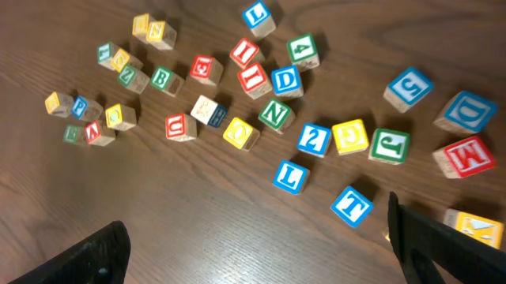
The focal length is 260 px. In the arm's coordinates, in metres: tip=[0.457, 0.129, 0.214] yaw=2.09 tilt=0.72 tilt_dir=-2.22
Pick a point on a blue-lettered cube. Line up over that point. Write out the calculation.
Blue-lettered cube: pixel (292, 174)
Where the gripper would land: (312, 211)
Error right in the picture ≈ -0.016 m
Error up in the picture ≈ 0.039 m
Picture right, in the arm's axes = (cos(yaw), sin(yaw)) = (cos(2.09), sin(2.09)) = (-0.496, 0.868)
Picture up, in the arm's axes = (-sin(yaw), cos(yaw)) = (-0.868, -0.496)
Move = error right · picture right + error up · picture up = -0.016 · (-0.496, 0.868) + 0.039 · (-0.868, -0.496) = (-0.026, -0.033) m
Target = tip + move = (0.457, 0.129) + (-0.026, -0.033) = (0.431, 0.096) m
Distance to move = √((-0.026)² + (-0.033)²) = 0.042 m
Already lined up (within 0.02 m)? 0.042 ≥ 0.02, so no
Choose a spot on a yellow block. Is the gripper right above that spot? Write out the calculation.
Yellow block: pixel (350, 134)
Where the gripper would land: (312, 211)
Error right in the picture ≈ 0.046 m
Error up in the picture ≈ 0.079 m
Picture right, in the arm's axes = (cos(yaw), sin(yaw)) = (cos(2.09), sin(2.09)) = (-0.496, 0.868)
Picture up, in the arm's axes = (-sin(yaw), cos(yaw)) = (-0.868, -0.496)
Move = error right · picture right + error up · picture up = 0.046 · (-0.496, 0.868) + 0.079 · (-0.868, -0.496) = (-0.091, 0.001) m
Target = tip + move = (0.457, 0.129) + (-0.091, 0.001) = (0.366, 0.130) m
Distance to move = √((-0.091)² + 0.001²) = 0.091 m
Lined up (within 0.02 m)? 0.091 ≥ 0.02, so no
